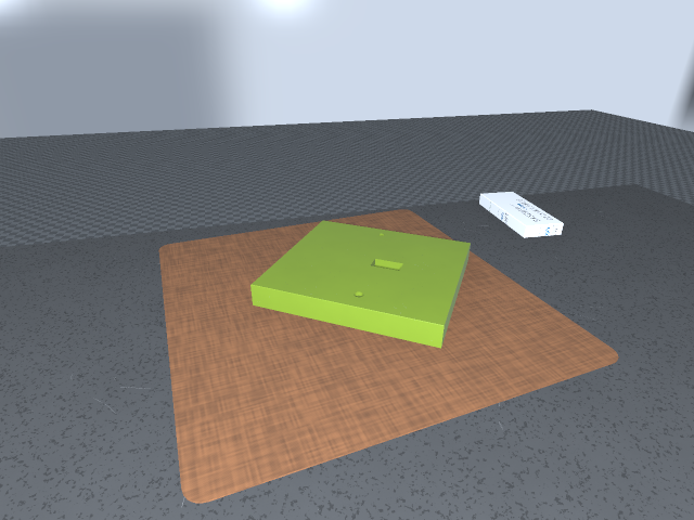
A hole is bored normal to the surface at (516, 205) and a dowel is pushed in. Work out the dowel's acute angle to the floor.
90 degrees

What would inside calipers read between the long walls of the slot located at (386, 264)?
1.7cm

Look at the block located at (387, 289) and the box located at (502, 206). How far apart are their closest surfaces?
11.7cm

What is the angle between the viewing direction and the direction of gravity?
63 degrees

